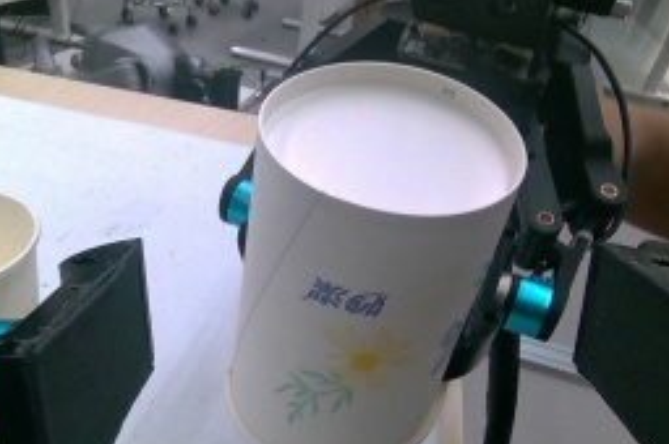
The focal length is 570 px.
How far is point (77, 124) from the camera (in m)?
0.486
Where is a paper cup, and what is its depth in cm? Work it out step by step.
Pixel: (388, 168)
Edge pixels: (248, 258), (476, 285)
Size in pixels = √((476 - 248)² + (285 - 258)²) = 230 px
Real size ≈ 4.8 cm
Depth = focal length · real size / size in pixels = 570 · 4.8 / 230 = 11.9 cm
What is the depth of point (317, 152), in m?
0.110
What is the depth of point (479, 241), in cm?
10.8
